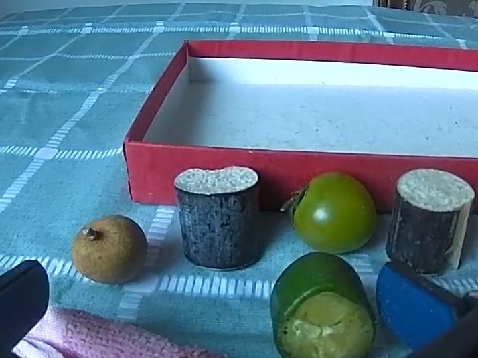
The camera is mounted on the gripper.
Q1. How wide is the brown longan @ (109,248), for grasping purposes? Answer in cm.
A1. Approx. 3.0 cm.

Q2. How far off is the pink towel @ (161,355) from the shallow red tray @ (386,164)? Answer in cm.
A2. Approx. 13.3 cm.

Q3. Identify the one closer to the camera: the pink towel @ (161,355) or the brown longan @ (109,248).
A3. The pink towel.

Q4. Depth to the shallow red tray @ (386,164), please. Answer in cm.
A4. Approx. 21.4 cm.

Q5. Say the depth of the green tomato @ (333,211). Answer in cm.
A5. Approx. 19.8 cm.

